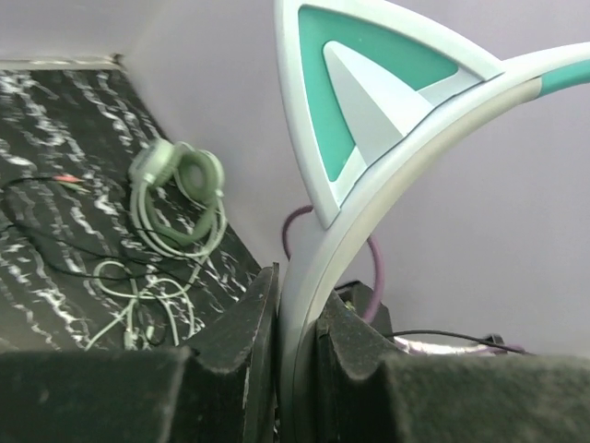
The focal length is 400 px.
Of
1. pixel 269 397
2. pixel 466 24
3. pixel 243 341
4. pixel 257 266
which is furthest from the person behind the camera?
pixel 257 266

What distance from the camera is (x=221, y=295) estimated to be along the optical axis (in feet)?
2.542

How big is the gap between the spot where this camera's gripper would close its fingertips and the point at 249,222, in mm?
760

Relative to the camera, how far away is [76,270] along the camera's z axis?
1.971ft

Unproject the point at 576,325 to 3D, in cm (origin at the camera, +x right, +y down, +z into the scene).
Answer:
(47.6, 17.5, 65.6)

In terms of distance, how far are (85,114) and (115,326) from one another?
41.4 centimetres

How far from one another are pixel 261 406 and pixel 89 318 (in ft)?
1.924

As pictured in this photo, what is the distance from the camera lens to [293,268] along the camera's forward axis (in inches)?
3.94

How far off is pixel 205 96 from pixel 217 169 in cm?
17.8

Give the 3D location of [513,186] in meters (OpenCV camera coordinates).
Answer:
(0.357, -0.056, 0.641)

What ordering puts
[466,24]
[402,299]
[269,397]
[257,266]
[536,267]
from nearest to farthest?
[269,397]
[466,24]
[536,267]
[402,299]
[257,266]

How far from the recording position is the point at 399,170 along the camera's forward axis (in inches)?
3.46

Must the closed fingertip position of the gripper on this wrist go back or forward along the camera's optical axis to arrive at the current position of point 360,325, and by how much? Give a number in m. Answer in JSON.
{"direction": "back", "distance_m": 0.058}

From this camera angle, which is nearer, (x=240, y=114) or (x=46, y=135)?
(x=46, y=135)

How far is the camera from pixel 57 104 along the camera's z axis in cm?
72.8

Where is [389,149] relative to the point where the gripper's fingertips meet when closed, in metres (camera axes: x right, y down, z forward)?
(0.021, -0.035, -0.061)

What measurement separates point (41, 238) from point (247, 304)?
604 mm

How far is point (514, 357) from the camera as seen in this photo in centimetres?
3.3

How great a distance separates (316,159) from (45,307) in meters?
0.589

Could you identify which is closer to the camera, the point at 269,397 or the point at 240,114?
the point at 269,397

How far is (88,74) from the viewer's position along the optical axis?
32.08 inches

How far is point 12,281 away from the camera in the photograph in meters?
0.534

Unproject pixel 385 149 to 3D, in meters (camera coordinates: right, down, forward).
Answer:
(0.020, -0.016, 0.089)

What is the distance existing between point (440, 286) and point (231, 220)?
46.4 cm

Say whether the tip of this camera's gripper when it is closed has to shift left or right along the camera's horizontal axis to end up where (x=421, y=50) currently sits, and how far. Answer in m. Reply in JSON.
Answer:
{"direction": "right", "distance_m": 0.028}

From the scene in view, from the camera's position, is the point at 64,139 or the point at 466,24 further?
the point at 64,139

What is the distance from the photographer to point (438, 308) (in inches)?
30.17
